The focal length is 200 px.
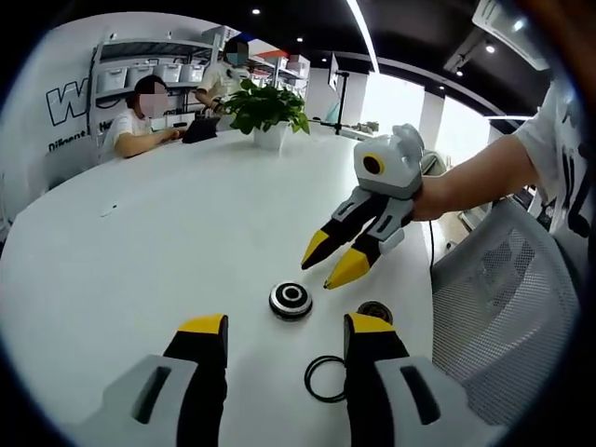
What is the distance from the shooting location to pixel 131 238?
241mm

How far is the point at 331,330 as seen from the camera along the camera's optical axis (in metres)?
0.176

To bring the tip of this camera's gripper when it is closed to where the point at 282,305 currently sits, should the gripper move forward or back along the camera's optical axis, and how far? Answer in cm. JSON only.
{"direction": "forward", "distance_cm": 6.1}

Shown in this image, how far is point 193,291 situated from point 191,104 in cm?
285.0

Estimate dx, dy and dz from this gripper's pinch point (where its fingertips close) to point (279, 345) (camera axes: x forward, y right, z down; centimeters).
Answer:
(4.2, -1.7, 5.1)

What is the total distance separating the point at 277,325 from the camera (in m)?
0.176

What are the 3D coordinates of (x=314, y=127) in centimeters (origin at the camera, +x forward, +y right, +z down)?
(194.9, 21.8, -108.2)

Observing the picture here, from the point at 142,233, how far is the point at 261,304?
0.773ft

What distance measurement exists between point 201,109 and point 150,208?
262.5 centimetres

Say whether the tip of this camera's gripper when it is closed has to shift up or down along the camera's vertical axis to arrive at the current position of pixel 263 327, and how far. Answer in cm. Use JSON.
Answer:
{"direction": "down", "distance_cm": 3.9}

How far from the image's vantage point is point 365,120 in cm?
415.6

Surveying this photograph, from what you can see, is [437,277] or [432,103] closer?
[437,277]

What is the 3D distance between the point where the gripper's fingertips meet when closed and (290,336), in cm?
6.9

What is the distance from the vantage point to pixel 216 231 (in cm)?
28.8

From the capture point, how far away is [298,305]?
0.178 m

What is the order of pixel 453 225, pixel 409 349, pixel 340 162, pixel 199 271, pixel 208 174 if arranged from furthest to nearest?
pixel 453 225, pixel 340 162, pixel 208 174, pixel 199 271, pixel 409 349

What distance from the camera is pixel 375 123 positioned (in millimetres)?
3215

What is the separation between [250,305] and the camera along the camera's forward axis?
19.0 cm

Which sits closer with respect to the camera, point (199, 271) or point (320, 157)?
point (199, 271)

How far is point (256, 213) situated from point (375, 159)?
22.3 centimetres

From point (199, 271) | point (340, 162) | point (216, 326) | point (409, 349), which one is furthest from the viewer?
point (340, 162)

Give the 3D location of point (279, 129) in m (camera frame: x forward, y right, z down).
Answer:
(0.737, -0.059, -0.395)

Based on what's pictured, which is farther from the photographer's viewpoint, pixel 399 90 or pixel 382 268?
pixel 399 90

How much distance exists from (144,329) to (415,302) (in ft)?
1.056

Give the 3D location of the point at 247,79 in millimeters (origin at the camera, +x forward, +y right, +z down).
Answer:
(619, -190, -594)

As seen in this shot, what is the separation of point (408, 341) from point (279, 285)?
158mm

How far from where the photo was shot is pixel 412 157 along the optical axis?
0.585 ft
